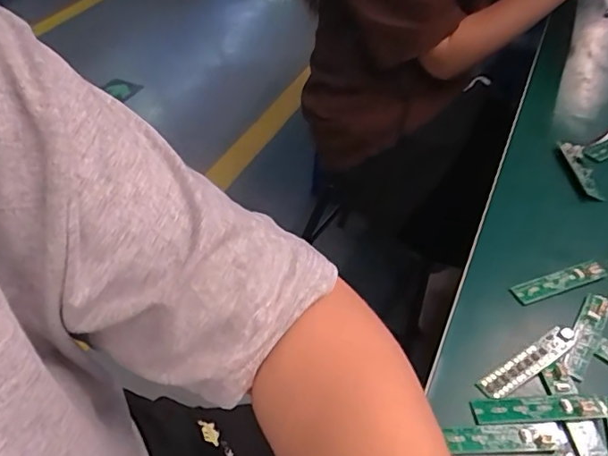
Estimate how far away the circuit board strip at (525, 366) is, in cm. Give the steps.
Edge pixels: (483, 394), (573, 331)
Actual span ≈ 8.0 cm
Span in the image = √((573 - 483)² + (394 - 331)²) = 110 px
Focal length ≈ 500 px
Depth = focal length · actual span / span in the image = 500 · 8.0 / 110 = 36.4 cm
